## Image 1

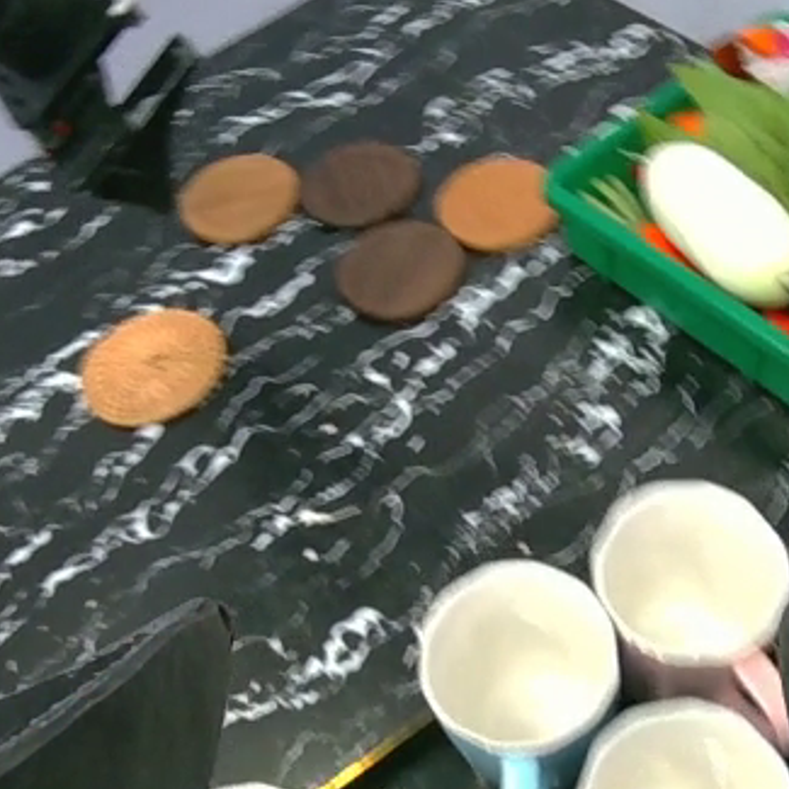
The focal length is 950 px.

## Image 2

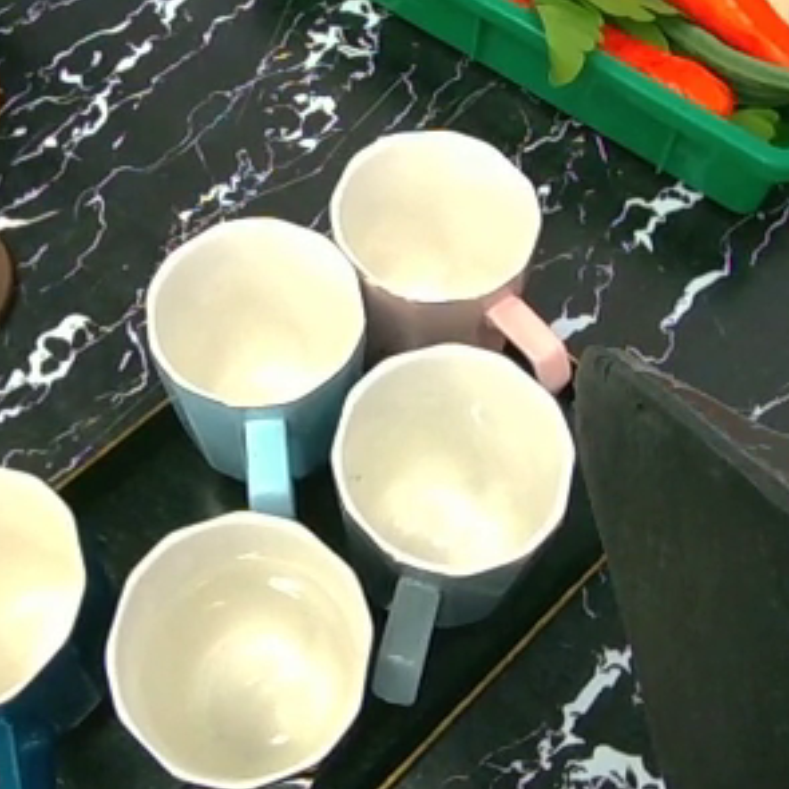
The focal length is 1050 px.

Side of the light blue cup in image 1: right.
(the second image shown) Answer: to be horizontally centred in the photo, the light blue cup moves right.
